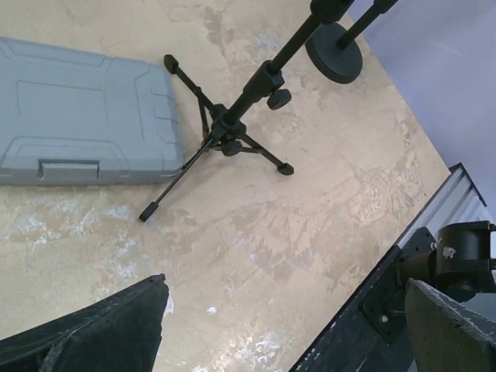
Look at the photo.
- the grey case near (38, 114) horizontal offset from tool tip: left 0.210m
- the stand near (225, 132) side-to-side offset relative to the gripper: left 0.074m
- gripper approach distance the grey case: 0.196m
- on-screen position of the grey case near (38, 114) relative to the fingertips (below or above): above
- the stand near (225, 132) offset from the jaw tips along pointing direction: 0.248m
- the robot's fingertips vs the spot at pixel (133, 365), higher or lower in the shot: higher
